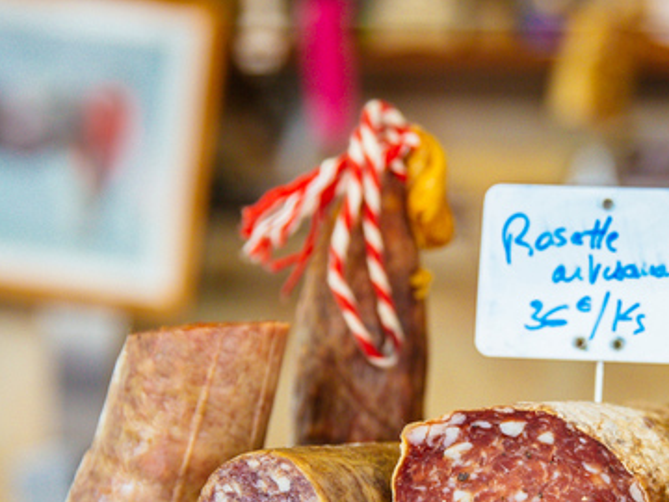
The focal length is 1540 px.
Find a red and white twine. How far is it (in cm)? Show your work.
Position in the image: (357, 203)
Opposite edges: (365, 356), (370, 101)
Apparent span = √((370 − 365)² + (356 − 101)²) = 255 px
Actual span ≈ 9.6 cm
Distance from the camera = focal length × actual span ÷ apparent span = 1540 × 9.6 ÷ 255 = 58.0 cm
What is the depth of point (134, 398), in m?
0.535
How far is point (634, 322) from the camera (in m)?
0.562
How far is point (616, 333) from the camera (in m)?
0.562
